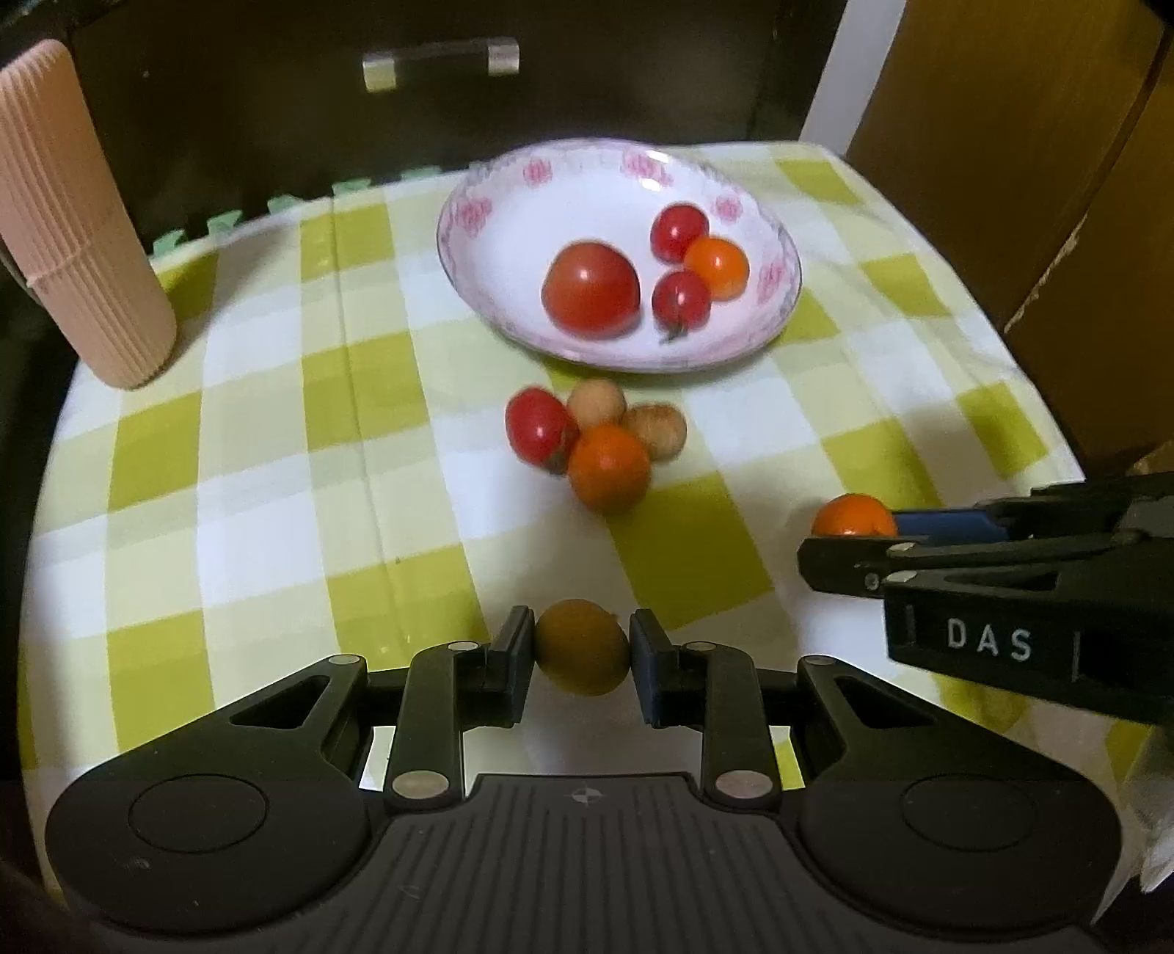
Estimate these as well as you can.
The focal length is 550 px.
For which would a laser rangefinder at the camera measure a longer light flight time: the large red tomato at 591,290 or the brown round fruit at 580,646?
the large red tomato
If two balls were rolled at equal speed straight from the camera, one to the brown round fruit at 580,646 and one to the metal handle at 439,62, which object would be hit first, the brown round fruit at 580,646 or the metal handle at 439,62?
the brown round fruit
Measuring in pixels up from the bottom edge of the photo, is the large red tomato at 591,290 at a lesser height than the orange fruit at 608,466?
no
